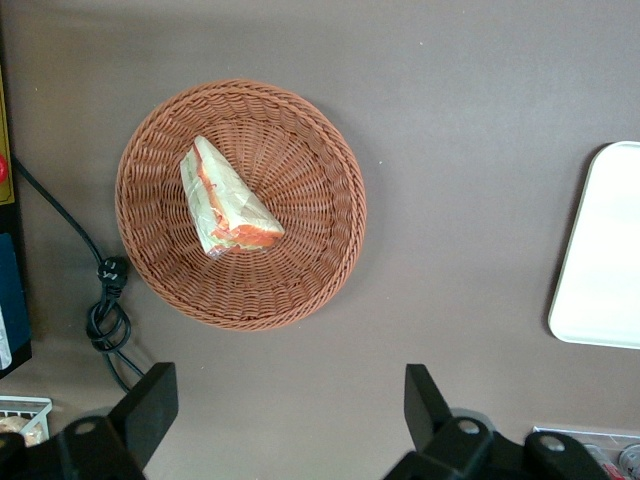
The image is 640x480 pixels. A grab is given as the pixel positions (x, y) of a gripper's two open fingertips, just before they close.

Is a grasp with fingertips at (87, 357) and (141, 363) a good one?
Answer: No

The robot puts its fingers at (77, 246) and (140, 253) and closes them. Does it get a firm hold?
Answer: No

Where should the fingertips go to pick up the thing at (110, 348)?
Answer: [[82, 317], [142, 324]]

